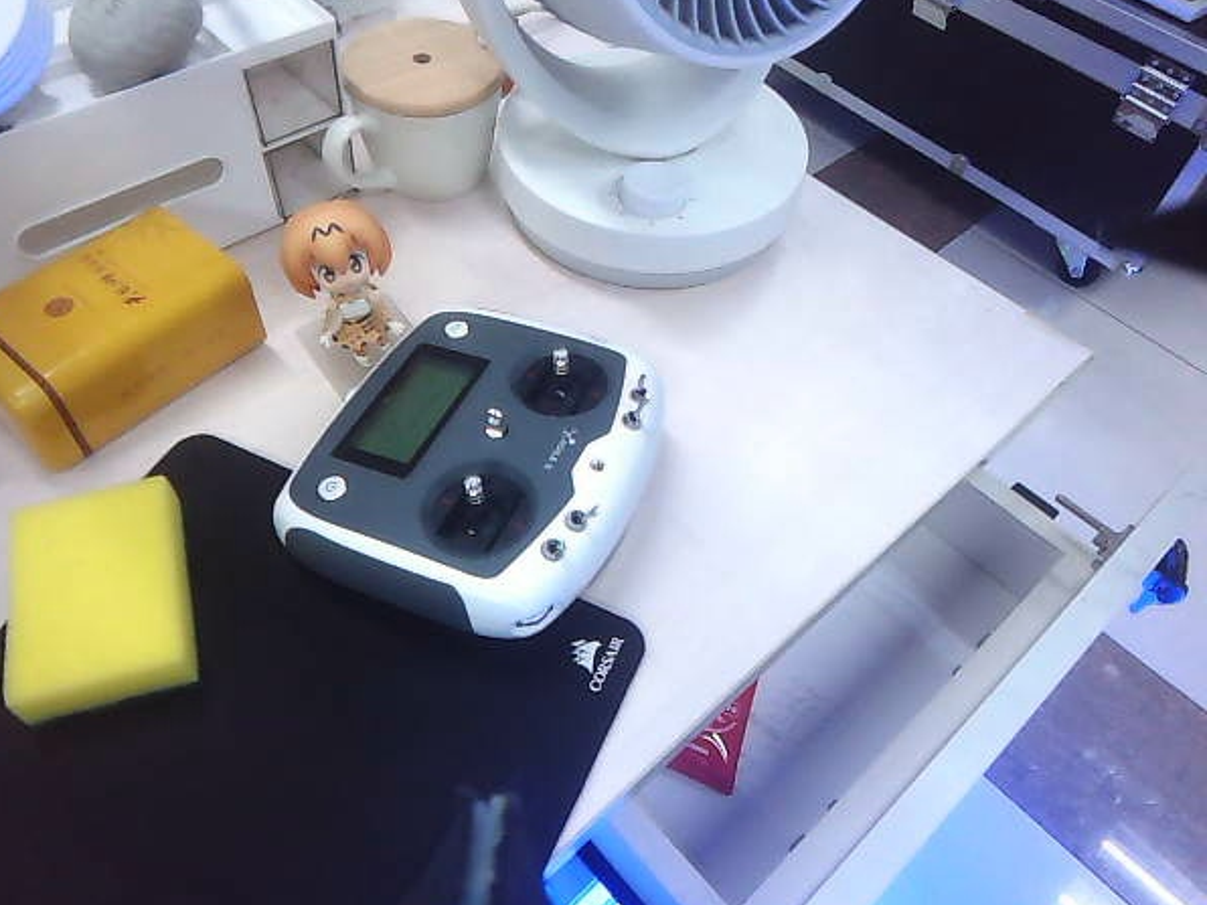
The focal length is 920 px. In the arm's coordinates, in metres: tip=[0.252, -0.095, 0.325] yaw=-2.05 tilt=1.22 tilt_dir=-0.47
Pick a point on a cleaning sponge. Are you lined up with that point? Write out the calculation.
Cleaning sponge: at (100, 592)
Where the gripper would land if it went straight down: below the picture
Offset right in the picture ≈ -0.203 m
Offset up in the picture ≈ 0.178 m
Picture right, in the arm's axes = (cos(yaw), sin(yaw)) = (cos(-2.05), sin(-2.05)) = (-0.461, -0.887)
Picture up, in the arm's axes = (-sin(yaw), cos(yaw)) = (0.887, -0.461)
Move = offset right × picture right + offset up × picture up = -0.203 × (-0.461, -0.887) + 0.178 × (0.887, -0.461) = (0.251, 0.098) m
Goal = tip + move = (0.252, -0.095) + (0.251, 0.098) = (0.503, 0.003) m
Length of the move = √(0.251² + 0.098²) = 0.269 m
Lined up (within 0.02 m)? 0.269 ≥ 0.02, so no
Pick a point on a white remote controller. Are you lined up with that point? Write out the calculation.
White remote controller: at (468, 464)
Where the gripper would land if it went straight down: below the picture
Offset right in the picture ≈ -0.046 m
Offset up in the picture ≈ 0.242 m
Picture right, in the arm's axes = (cos(yaw), sin(yaw)) = (cos(-2.05), sin(-2.05)) = (-0.461, -0.887)
Picture up, in the arm's axes = (-sin(yaw), cos(yaw)) = (0.887, -0.461)
Move = offset right × picture right + offset up × picture up = -0.046 × (-0.461, -0.887) + 0.242 × (0.887, -0.461) = (0.236, -0.071) m
Goal = tip + move = (0.252, -0.095) + (0.236, -0.071) = (0.488, -0.166) m
Length of the move = √(0.236² + (-0.071)²) = 0.246 m
Lined up (within 0.02 m)? 0.246 ≥ 0.02, so no
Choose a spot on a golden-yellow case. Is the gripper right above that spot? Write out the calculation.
Golden-yellow case: at (104, 331)
Where the gripper would land if it went straight down: below the picture
Offset right in the picture ≈ -0.234 m
Offset up in the picture ≈ 0.310 m
Picture right, in the arm's axes = (cos(yaw), sin(yaw)) = (cos(-2.05), sin(-2.05)) = (-0.461, -0.887)
Picture up, in the arm's axes = (-sin(yaw), cos(yaw)) = (0.887, -0.461)
Move = offset right × picture right + offset up × picture up = -0.234 × (-0.461, -0.887) + 0.310 × (0.887, -0.461) = (0.383, 0.065) m
Goal = tip + move = (0.252, -0.095) + (0.383, 0.065) = (0.635, -0.030) m
Length of the move = √(0.383² + 0.065²) = 0.388 m
Lined up (within 0.02 m)? 0.388 ≥ 0.02, so no
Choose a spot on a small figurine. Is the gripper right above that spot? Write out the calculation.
Small figurine: at (345, 268)
Where the gripper would land if it went straight down: below the picture
Offset right in the picture ≈ -0.118 m
Offset up in the picture ≈ 0.347 m
Picture right, in the arm's axes = (cos(yaw), sin(yaw)) = (cos(-2.05), sin(-2.05)) = (-0.461, -0.887)
Picture up, in the arm's axes = (-sin(yaw), cos(yaw)) = (0.887, -0.461)
Move = offset right × picture right + offset up × picture up = -0.118 × (-0.461, -0.887) + 0.347 × (0.887, -0.461) = (0.362, -0.055) m
Goal = tip + move = (0.252, -0.095) + (0.362, -0.055) = (0.614, -0.150) m
Length of the move = √(0.362² + (-0.055)²) = 0.366 m
Lined up (within 0.02 m)? 0.366 ≥ 0.02, so no
